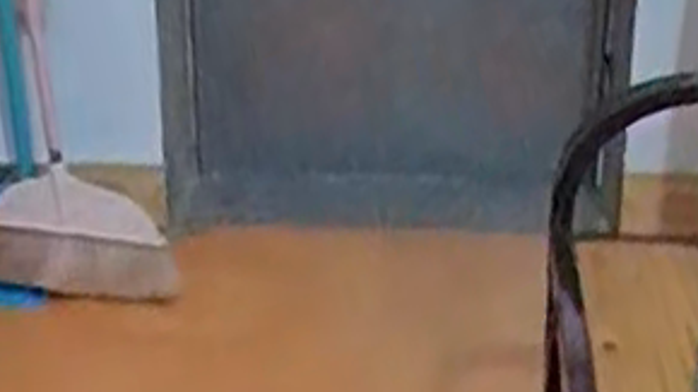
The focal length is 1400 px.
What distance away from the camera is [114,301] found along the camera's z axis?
205.1 centimetres

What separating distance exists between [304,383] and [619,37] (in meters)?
0.85

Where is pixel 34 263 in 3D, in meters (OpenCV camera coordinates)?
(-0.477, 0.102, 2.125)

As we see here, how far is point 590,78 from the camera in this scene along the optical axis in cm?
265.4

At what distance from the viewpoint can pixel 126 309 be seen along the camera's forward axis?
2039mm

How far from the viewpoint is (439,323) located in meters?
1.89

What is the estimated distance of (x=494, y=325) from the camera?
1.81 m

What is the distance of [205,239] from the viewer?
219.4cm

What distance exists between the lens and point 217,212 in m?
2.66

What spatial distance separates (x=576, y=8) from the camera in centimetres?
259.4

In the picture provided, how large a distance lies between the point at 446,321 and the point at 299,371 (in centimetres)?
21.0

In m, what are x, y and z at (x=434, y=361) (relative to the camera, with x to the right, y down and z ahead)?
(0.112, 0.218, 1.835)

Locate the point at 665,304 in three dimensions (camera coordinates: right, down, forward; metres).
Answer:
(0.256, 0.088, 1.129)

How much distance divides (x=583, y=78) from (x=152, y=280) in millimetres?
1047

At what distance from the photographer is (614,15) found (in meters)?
2.51

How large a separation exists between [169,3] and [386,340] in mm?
757
